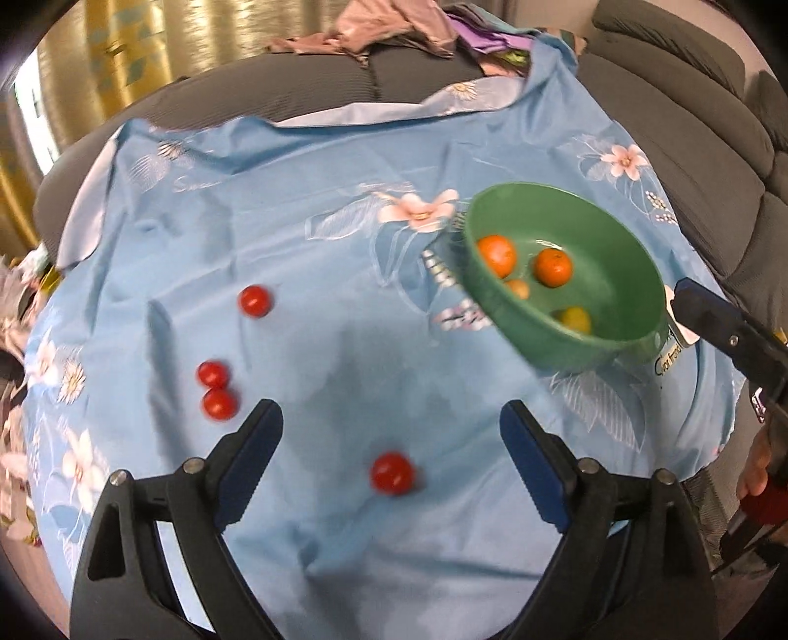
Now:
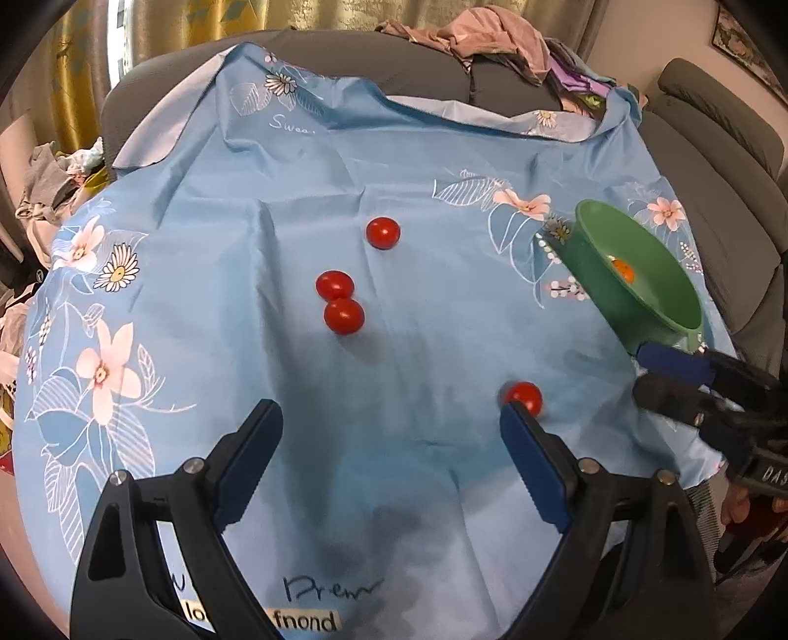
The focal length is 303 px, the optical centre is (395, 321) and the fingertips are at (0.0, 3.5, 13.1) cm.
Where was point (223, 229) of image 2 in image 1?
[130, 332]
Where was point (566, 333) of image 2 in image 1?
[458, 376]
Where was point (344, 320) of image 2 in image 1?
[218, 412]
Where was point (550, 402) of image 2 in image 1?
[429, 471]
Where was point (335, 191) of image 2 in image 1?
[207, 269]
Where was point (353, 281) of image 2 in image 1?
[229, 364]
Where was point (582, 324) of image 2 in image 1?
[479, 361]
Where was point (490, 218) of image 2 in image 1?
[375, 244]
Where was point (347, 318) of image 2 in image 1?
[220, 410]
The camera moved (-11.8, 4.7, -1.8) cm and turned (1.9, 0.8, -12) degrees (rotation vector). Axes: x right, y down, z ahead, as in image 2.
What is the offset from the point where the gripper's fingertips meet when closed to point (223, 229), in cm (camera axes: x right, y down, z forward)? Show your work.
Same point in image 1: (130, 332)
Lens distortion: too large to triangulate
Depth ≈ 23.8 cm
Right of the camera ≈ -15.9 cm
Down from the camera ≈ -8.5 cm
From the fingertips = (right, down, depth) - fingertips = (-15.9, -8.5, 23.8) - (0.0, 3.5, 13.1) = (-15.9, -12.0, 10.7) cm
Is that point where the fingertips would close? no
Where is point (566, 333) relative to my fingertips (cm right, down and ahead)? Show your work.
Same point in image 1: (458, 376)
Lens distortion: too large to triangulate
Depth ≈ 24.5 cm
Right of the camera ≈ 15.7 cm
Down from the camera ≈ 1.1 cm
From the fingertips = (right, down, depth) - fingertips = (15.7, 1.1, 24.5) - (0.0, 3.5, 13.1) = (15.7, -2.4, 11.4) cm
Is that point where the fingertips would close? no
